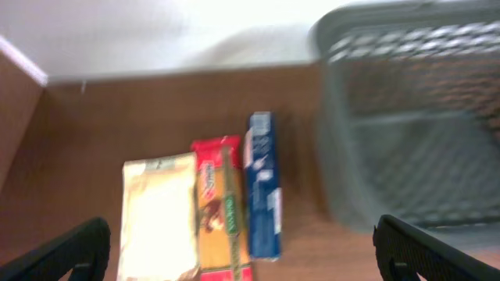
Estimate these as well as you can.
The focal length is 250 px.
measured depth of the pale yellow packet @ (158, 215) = 19.1 inches
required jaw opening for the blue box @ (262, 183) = 2.2 inches
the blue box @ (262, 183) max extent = 10.5 inches
